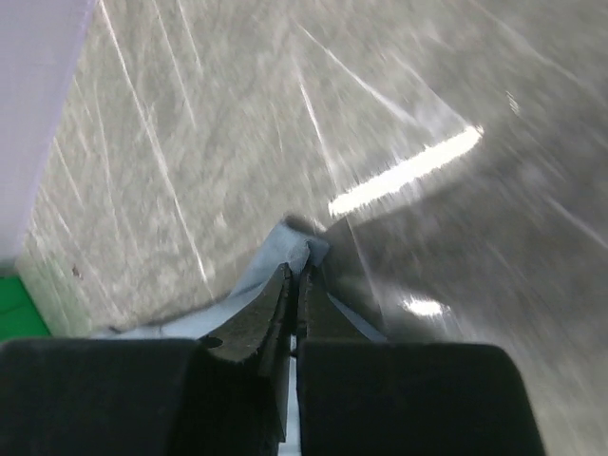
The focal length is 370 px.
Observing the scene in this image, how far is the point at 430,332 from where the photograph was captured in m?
0.14

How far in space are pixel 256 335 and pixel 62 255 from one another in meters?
0.41

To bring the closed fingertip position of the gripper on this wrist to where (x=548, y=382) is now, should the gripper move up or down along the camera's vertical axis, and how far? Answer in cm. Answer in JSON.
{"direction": "down", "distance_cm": 3.0}

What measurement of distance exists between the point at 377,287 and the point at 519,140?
7.1 centimetres

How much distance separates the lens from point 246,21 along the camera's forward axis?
0.14 m

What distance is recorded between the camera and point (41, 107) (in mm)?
256

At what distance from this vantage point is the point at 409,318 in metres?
0.14

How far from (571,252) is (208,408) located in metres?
0.10

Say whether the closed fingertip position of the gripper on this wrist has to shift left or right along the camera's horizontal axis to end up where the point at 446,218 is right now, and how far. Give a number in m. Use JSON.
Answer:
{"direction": "right", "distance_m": 0.047}

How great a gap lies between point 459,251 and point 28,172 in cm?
37.9

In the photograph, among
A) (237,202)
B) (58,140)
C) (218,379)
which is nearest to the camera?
(218,379)

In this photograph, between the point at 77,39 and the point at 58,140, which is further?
the point at 58,140

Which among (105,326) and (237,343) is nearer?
(237,343)

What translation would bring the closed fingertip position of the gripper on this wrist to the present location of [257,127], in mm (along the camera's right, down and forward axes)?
(-17, -58, 3)

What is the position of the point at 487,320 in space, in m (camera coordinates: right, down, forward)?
(0.057, 0.030, 0.120)

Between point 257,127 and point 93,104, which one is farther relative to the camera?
point 93,104

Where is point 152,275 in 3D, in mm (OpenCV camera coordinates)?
(-115, 35, 269)

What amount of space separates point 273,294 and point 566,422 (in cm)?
10.0

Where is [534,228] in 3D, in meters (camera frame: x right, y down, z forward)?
(0.061, 0.001, 0.102)

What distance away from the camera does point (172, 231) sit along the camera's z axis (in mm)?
227

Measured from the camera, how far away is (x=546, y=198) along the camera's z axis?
0.319ft

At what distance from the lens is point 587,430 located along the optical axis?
112mm

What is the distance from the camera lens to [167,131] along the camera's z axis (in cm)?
19.3

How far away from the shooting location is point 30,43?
19.9cm

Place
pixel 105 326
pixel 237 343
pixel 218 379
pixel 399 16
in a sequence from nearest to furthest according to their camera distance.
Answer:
pixel 218 379 < pixel 237 343 < pixel 399 16 < pixel 105 326

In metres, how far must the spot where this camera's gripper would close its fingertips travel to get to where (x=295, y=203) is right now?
0.03

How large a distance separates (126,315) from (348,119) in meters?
0.30
